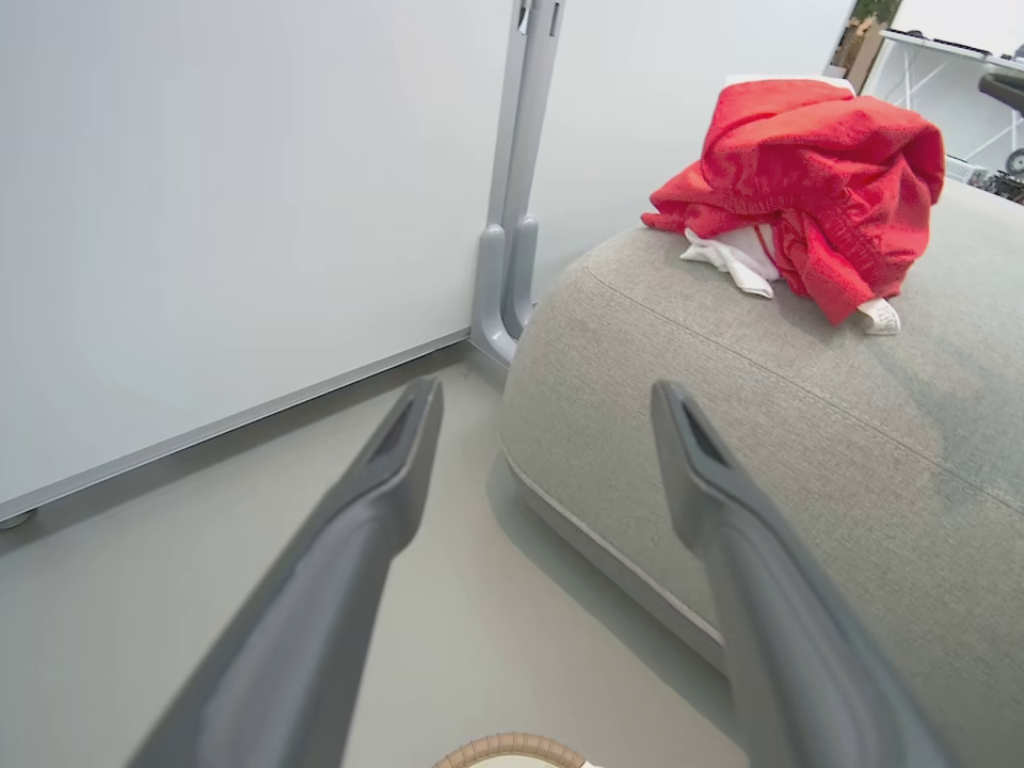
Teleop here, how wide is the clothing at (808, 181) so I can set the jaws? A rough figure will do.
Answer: The clothing at (808, 181): about 6in.
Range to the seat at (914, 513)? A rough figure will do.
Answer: The depth is 12in.
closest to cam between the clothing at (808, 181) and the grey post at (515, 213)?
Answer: I'd say the clothing.
